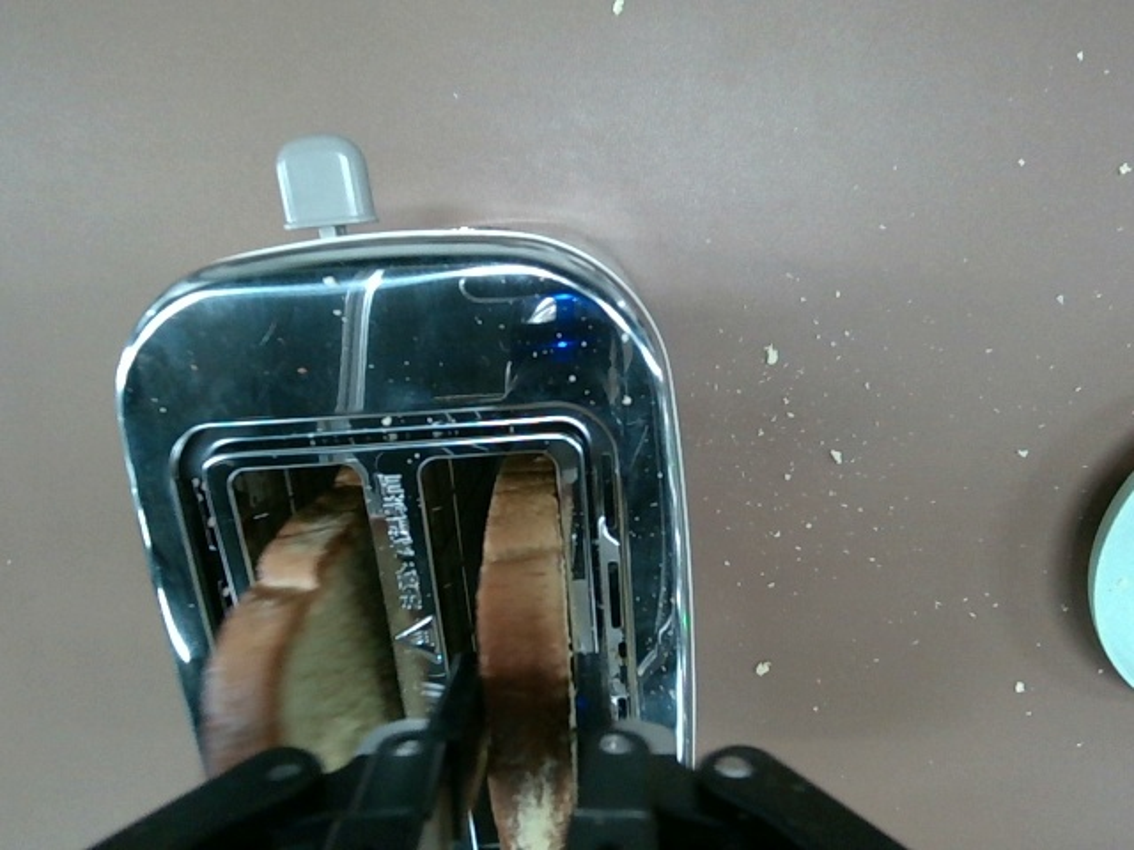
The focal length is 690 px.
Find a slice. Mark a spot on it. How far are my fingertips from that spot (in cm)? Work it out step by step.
Where the fingertips would meet: pixel (529, 692), depth ~ 16.4 cm
Slice: pixel (521, 597), depth ~ 14.9 cm
Ahead = object depth - fingertip depth = 14.9 - 16.4 = -1.5 cm
Right of the fingertips ~ -0.1 cm
Down from the fingertips ~ -2.7 cm
Distance = sqrt(ahead**2 + right**2 + down**2) = sqrt((-1.5)**2 + (-0.1)**2 + (-2.7)**2) = 3.1 cm
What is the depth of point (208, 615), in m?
0.19
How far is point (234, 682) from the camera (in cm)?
15.6
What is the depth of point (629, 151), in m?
0.32
